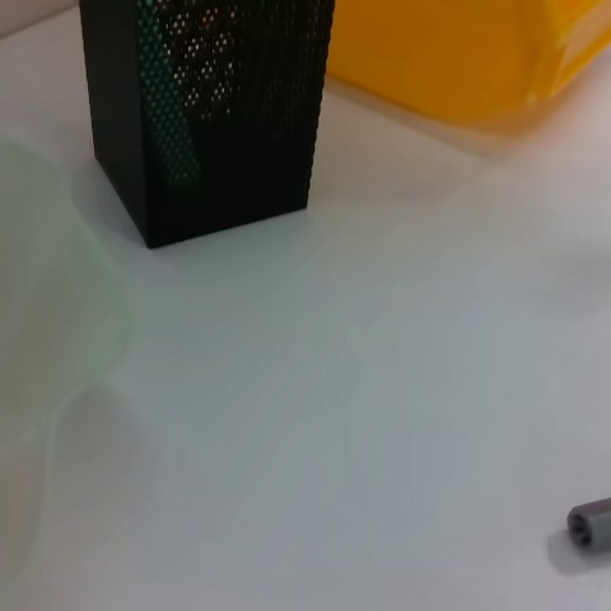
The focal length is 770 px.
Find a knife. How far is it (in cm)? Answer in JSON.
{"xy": [601, 522], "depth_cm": 20.7}
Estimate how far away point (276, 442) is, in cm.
23.6
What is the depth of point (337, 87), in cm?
38.3
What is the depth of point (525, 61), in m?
0.311
